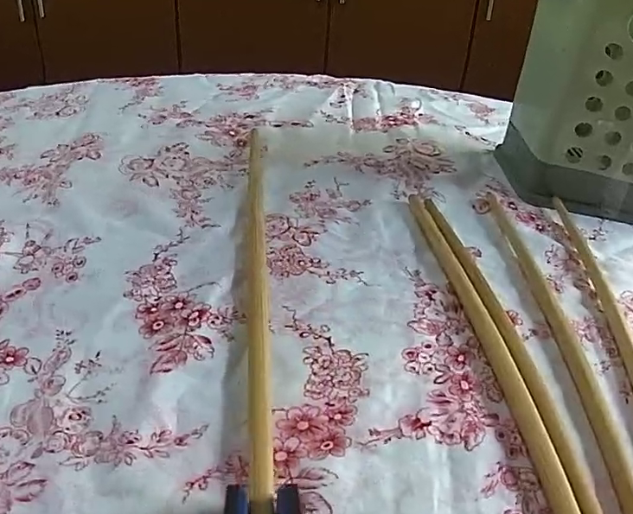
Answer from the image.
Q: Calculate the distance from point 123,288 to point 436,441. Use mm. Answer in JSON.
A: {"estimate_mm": 113}
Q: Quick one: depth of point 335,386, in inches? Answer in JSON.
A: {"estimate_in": 6}
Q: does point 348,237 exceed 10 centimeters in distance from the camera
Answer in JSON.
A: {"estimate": true}
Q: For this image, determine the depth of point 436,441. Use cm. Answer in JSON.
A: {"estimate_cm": 14}
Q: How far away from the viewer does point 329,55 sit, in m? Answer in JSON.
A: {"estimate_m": 1.31}
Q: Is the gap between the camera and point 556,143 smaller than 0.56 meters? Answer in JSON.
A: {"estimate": true}
